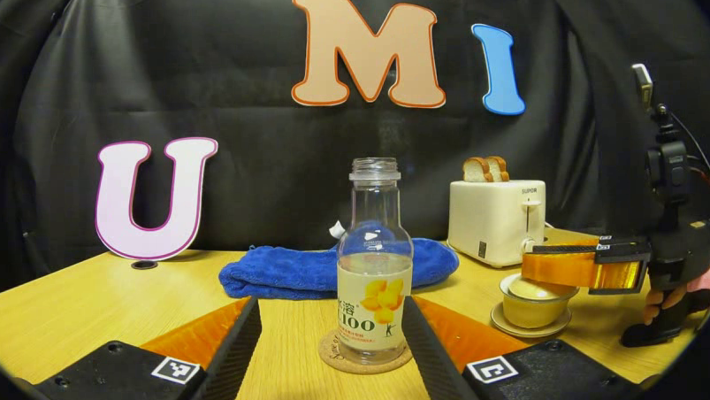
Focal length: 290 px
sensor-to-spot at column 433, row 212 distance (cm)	63.6
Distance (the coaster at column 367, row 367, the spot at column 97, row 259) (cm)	55.9
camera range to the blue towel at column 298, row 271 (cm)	37.3
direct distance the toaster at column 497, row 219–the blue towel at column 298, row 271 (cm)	32.0
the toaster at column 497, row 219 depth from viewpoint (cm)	41.9
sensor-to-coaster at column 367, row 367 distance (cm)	19.5
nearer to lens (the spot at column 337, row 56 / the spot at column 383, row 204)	spot at column 383, row 204
